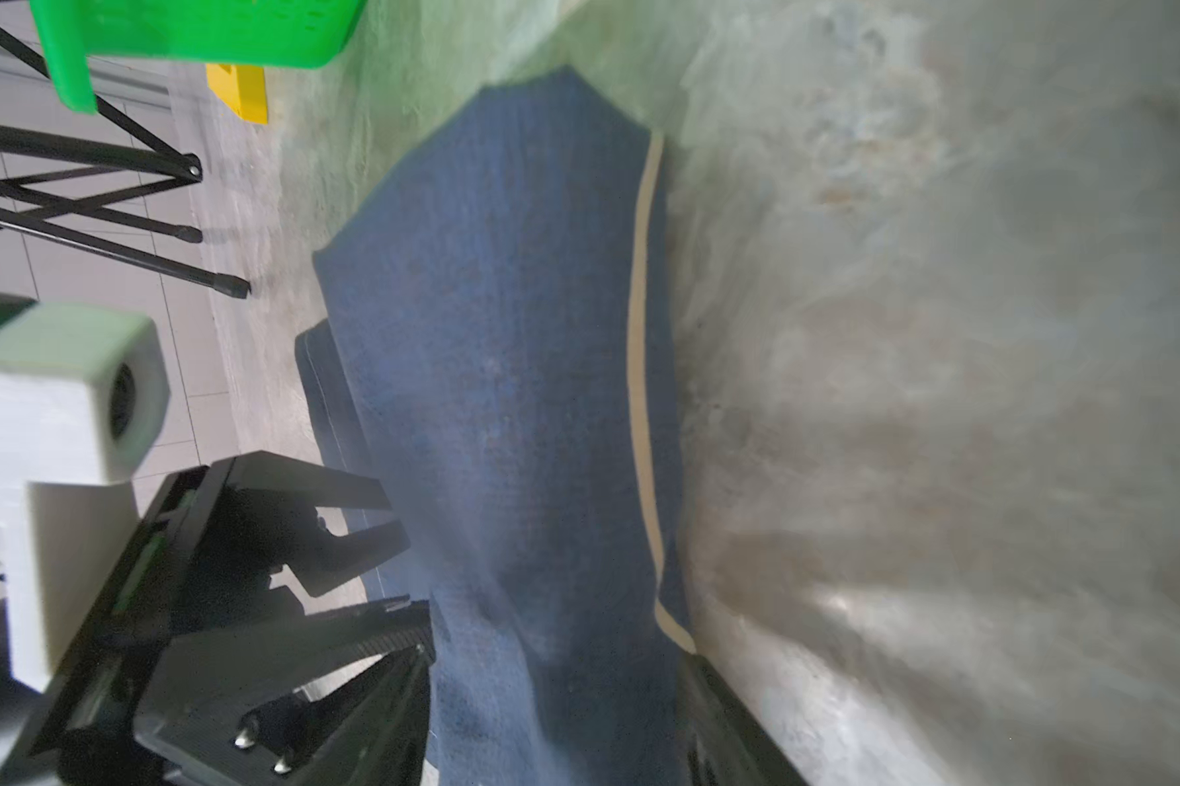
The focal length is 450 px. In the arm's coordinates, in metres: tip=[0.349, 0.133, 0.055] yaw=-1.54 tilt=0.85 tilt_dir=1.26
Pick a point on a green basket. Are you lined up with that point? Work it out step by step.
Green basket: pixel (298, 34)
Going straight down, the gripper lands at: (642, 605)
Gap right in the image: about -0.163 m
Gap up in the image: about 0.172 m
Image right, in the arm's axes = (cos(yaw), sin(yaw)) = (cos(-1.54), sin(-1.54)) = (0.031, -1.000)
Image up, in the arm's axes = (-sin(yaw), cos(yaw)) = (1.000, 0.031)
Move = gap right * image right + gap up * image up = -0.163 * (0.031, -1.000) + 0.172 * (1.000, 0.031) = (0.167, 0.168) m
New position = tip + move = (0.349, 0.133) + (0.167, 0.168) = (0.516, 0.301) m
Length of the move = sqrt(0.167^2 + 0.168^2) = 0.237 m
Lined up (within 0.02 m)? 0.237 >= 0.02, so no
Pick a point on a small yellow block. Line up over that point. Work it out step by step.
Small yellow block: pixel (236, 84)
Going straight down, the gripper lands at: (642, 605)
Gap right in the image: about -0.321 m
Gap up in the image: about 0.205 m
Image right, in the arm's axes = (cos(yaw), sin(yaw)) = (cos(-1.54), sin(-1.54)) = (0.031, -1.000)
Image up, in the arm's axes = (-sin(yaw), cos(yaw)) = (1.000, 0.031)
Move = gap right * image right + gap up * image up = -0.321 * (0.031, -1.000) + 0.205 * (1.000, 0.031) = (0.195, 0.327) m
New position = tip + move = (0.349, 0.133) + (0.195, 0.327) = (0.544, 0.460) m
Length of the move = sqrt(0.195^2 + 0.327^2) = 0.381 m
Lined up before moving (within 0.02 m)? 0.381 >= 0.02, so no
